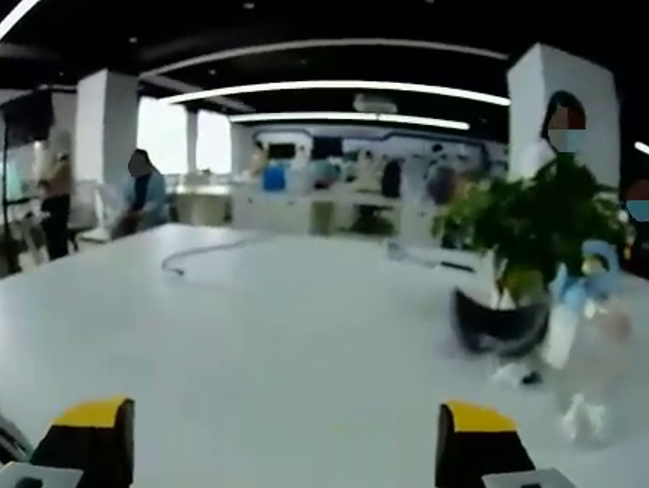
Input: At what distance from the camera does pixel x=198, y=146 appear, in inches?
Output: Its depth is about 192.8in.
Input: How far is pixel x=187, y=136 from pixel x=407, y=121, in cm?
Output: It comes to 376.7cm.
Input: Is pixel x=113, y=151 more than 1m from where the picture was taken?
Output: Yep
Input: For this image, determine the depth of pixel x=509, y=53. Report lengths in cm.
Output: Its depth is about 255.6cm.
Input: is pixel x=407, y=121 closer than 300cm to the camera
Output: Nope
